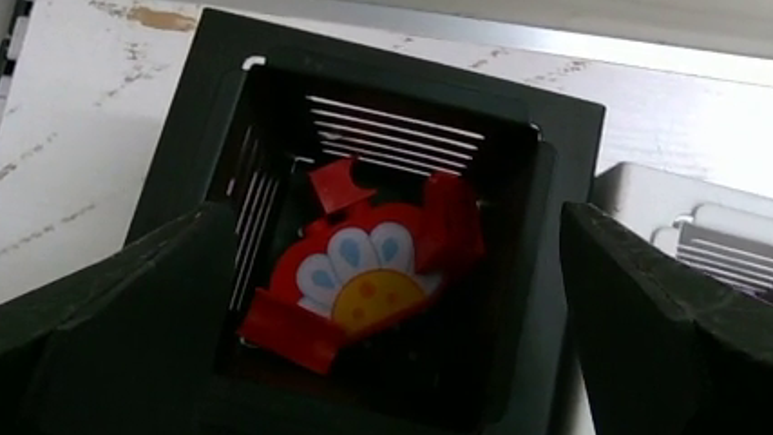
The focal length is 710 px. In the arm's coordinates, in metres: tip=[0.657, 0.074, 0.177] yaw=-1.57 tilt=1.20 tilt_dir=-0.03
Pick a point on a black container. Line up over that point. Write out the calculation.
Black container: pixel (428, 419)
Going straight down, the gripper lands at: (381, 273)
Error right in the image ≈ 0.010 m
Error up in the image ≈ -0.042 m
Image right, in the arm's axes = (cos(yaw), sin(yaw)) = (cos(-1.57), sin(-1.57)) = (0.001, -1.000)
Image up, in the arm's axes = (-sin(yaw), cos(yaw)) = (1.000, 0.001)
Move = error right × image right + error up × image up = 0.010 × (0.001, -1.000) + (-0.042) × (1.000, 0.001) = (-0.042, -0.010) m
Target = tip + move = (0.657, 0.074) + (-0.042, -0.010) = (0.615, 0.064) m
Length of the move = √((-0.042)² + (-0.010)²) = 0.043 m
Lined up to begin with (within 0.02 m)? 0.043 ≥ 0.02, so no
